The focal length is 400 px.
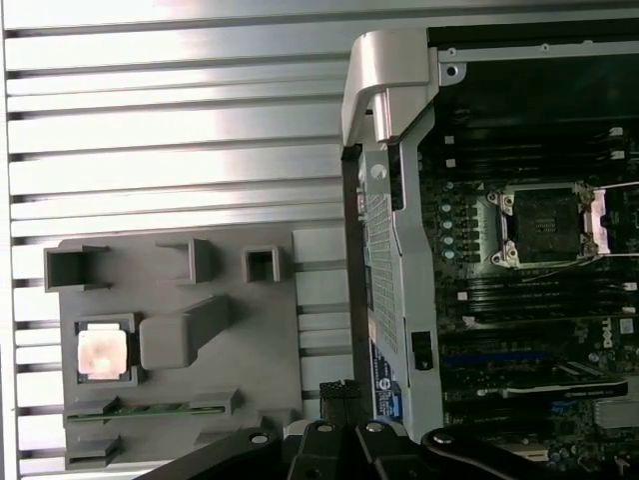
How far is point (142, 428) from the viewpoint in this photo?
0.360 m

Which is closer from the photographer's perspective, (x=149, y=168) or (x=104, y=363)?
(x=104, y=363)

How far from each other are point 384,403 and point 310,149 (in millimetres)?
242

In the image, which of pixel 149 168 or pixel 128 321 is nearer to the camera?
pixel 128 321

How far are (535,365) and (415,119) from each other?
0.766ft

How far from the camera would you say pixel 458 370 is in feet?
1.053

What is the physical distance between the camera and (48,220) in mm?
373

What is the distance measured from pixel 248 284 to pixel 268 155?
0.123 meters

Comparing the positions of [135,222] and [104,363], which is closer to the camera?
[104,363]

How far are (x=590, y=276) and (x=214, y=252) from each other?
34.2 centimetres

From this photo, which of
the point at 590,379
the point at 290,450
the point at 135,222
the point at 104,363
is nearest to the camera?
the point at 290,450

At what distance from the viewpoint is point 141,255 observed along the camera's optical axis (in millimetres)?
366

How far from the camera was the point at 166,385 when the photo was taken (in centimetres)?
36.2

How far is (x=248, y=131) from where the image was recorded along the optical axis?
1.234 feet

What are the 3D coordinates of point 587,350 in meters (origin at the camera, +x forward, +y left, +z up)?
(0.352, -0.243, -0.096)

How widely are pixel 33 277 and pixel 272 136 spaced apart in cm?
26.3

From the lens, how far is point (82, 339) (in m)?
0.347

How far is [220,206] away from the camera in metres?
0.374

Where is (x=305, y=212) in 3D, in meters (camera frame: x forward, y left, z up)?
(0.374, 0.012, 0.030)

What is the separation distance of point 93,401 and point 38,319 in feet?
0.310

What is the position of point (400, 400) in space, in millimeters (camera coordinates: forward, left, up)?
(221, -47, -88)

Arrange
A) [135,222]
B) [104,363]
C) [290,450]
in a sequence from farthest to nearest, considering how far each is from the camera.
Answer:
[135,222] → [104,363] → [290,450]

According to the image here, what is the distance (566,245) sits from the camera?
35.2cm
